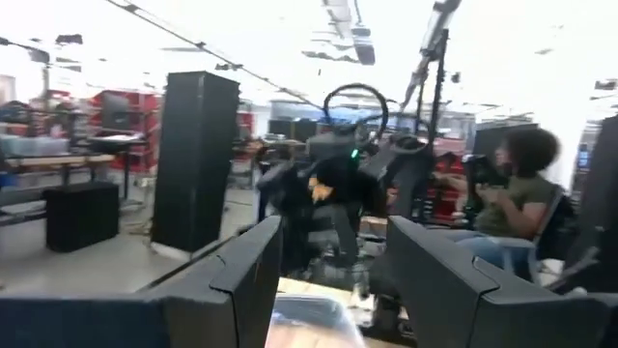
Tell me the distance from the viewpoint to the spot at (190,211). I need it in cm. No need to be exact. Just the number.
314

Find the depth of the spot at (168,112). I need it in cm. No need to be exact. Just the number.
321

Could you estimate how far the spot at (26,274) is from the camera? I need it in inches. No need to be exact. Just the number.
98

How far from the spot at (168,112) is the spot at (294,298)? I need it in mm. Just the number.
3015

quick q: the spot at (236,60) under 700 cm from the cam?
Yes

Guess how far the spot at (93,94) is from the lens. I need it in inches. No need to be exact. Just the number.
160

